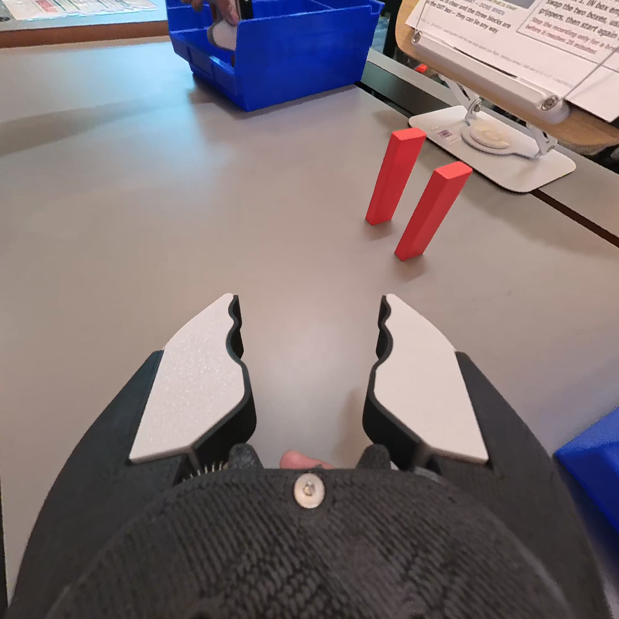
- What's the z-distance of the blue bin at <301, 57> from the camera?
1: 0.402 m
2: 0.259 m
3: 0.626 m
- 1
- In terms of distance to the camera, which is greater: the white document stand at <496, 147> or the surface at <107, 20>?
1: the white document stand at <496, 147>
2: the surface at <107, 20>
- 2
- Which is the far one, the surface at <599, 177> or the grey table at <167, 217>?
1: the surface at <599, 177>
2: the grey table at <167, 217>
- 1
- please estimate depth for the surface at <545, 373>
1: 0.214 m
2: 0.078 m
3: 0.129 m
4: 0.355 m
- 1
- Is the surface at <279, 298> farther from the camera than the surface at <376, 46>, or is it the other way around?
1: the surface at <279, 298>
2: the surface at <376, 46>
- 2
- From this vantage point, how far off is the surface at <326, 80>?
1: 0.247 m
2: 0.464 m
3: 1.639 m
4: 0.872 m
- 2
